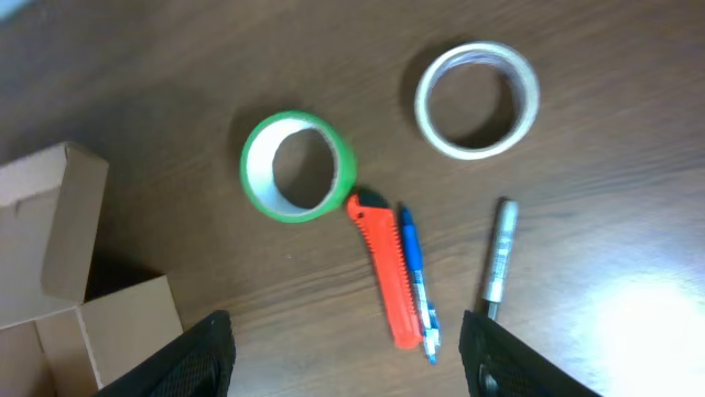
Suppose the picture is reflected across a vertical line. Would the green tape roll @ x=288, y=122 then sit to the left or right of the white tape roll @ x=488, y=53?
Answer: Right
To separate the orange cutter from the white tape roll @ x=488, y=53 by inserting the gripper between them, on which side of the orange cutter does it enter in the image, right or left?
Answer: Right
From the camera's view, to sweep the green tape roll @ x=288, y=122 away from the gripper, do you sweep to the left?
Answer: Yes
